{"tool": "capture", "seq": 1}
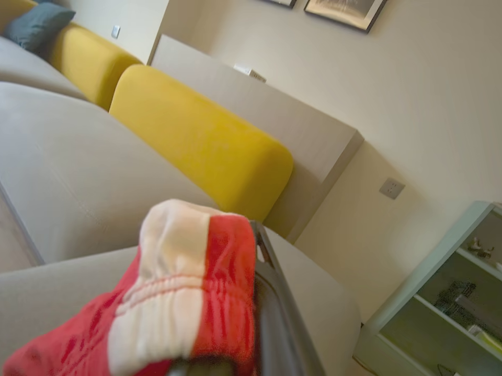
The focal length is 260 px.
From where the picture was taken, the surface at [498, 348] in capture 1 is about 0.92 m away.
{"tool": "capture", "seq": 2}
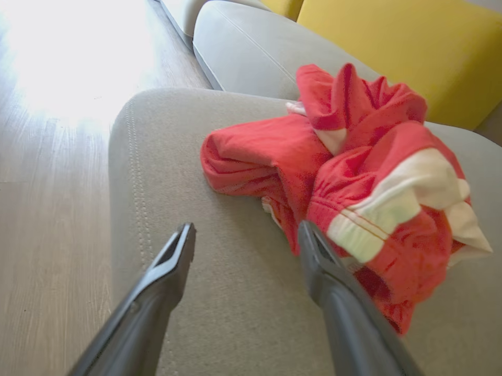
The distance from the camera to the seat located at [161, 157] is 0.28 m.
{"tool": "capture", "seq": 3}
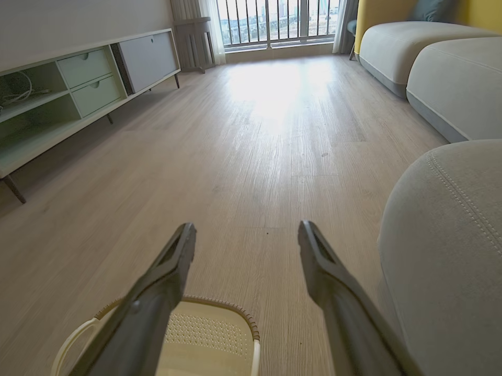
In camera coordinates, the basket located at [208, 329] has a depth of 0.42 m.
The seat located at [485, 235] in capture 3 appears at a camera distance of 0.27 m.
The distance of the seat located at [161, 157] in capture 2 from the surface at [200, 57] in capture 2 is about 1.26 m.
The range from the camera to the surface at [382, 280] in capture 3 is 0.61 m.
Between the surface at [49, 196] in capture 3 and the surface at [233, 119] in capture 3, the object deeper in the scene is the surface at [233, 119] in capture 3.
